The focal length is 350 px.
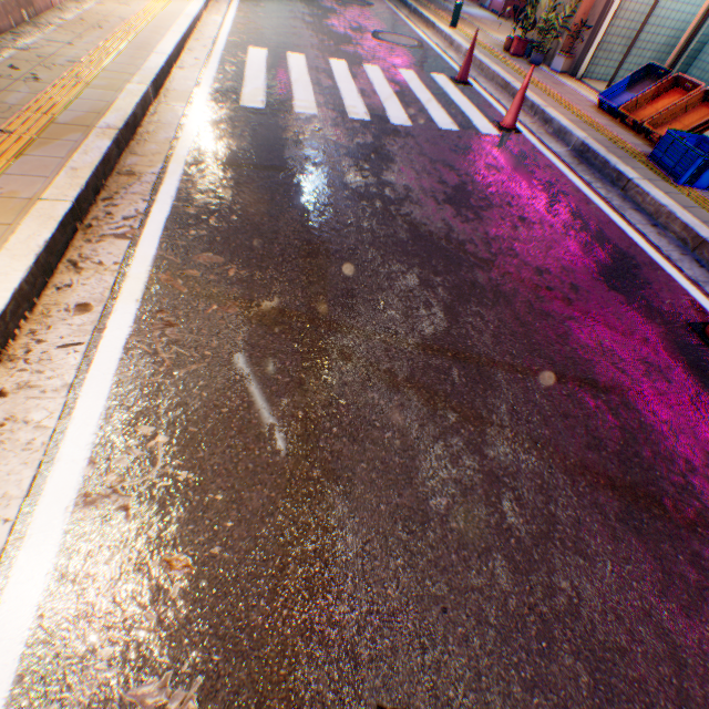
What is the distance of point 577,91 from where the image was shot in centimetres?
769

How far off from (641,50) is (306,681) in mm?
12866

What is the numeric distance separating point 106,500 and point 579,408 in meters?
2.86

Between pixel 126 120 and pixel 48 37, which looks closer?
pixel 126 120

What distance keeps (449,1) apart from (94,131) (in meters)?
18.1

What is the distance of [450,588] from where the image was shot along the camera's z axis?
1663 millimetres

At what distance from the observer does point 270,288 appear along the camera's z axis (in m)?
2.76

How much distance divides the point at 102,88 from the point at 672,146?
7.50 metres

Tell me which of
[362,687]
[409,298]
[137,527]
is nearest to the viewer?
[362,687]

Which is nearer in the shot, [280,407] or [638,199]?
[280,407]

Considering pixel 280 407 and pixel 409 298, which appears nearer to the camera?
pixel 280 407

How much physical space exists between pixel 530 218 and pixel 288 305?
3.15 m

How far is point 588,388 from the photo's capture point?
258cm

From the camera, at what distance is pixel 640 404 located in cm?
255

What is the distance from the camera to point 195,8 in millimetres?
7402

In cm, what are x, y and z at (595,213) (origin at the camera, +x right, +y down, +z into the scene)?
(303, -178, 446)

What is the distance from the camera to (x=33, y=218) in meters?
2.55

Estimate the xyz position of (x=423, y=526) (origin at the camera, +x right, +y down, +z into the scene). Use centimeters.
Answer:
(36, 88, 182)

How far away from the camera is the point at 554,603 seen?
1.69 meters

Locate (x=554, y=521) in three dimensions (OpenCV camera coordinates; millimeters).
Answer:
(1091, 910, 1935)

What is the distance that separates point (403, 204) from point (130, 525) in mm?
3681

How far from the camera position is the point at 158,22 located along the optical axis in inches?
248

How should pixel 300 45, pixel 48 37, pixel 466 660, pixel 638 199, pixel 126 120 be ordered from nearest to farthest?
pixel 466 660, pixel 126 120, pixel 638 199, pixel 48 37, pixel 300 45
